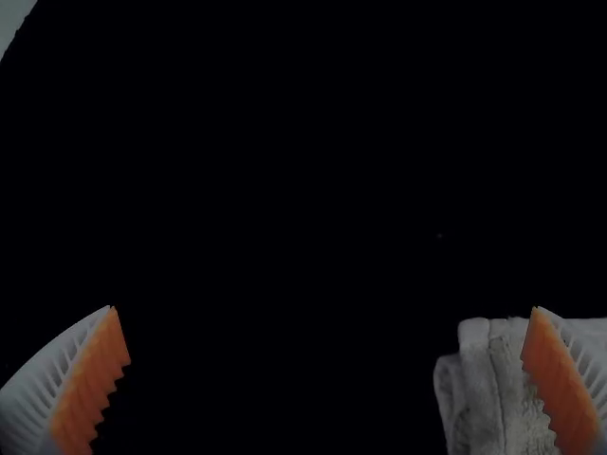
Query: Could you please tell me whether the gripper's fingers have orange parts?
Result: Yes, both of the gripper's fingers have orange parts.
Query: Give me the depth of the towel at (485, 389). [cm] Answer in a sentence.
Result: The camera is 17 centimetres from the towel at (485, 389).
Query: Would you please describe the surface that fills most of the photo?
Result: It is a plain, very dark black surface.
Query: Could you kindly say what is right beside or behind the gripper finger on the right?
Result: A folded greyish-white cloth.
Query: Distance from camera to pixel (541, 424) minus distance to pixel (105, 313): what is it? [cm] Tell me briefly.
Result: 5 centimetres farther.
